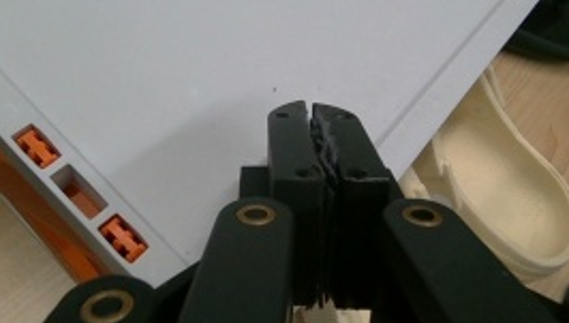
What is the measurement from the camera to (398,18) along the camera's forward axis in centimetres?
14.6

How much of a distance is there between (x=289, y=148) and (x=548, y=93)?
40.5cm

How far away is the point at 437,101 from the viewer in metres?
0.135

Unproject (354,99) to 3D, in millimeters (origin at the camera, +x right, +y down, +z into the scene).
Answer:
(19, -17, 129)

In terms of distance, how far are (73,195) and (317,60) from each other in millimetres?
73

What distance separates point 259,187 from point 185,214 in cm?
2.2

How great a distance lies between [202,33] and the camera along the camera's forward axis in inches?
4.80

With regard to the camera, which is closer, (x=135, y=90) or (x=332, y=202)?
(x=332, y=202)

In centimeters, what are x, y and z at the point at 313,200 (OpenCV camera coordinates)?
(0.5, 0.6, 7.8)

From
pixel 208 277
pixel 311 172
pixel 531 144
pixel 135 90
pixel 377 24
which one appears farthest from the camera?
pixel 531 144

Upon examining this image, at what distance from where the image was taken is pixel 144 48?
0.115 m

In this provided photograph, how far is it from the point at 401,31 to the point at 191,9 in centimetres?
6.5

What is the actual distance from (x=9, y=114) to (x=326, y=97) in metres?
0.077

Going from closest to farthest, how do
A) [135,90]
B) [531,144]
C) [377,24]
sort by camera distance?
[135,90]
[377,24]
[531,144]

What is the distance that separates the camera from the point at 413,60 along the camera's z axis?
0.140 metres

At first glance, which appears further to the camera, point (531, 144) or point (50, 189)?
point (531, 144)

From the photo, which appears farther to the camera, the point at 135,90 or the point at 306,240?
the point at 135,90

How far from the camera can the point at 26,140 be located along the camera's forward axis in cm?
9.3

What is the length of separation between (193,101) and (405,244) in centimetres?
6.6

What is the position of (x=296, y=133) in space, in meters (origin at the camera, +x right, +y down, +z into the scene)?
(0.002, -0.006, 0.092)

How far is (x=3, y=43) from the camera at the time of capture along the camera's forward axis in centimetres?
10.3

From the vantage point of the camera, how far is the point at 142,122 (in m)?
0.106

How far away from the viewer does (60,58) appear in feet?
0.348
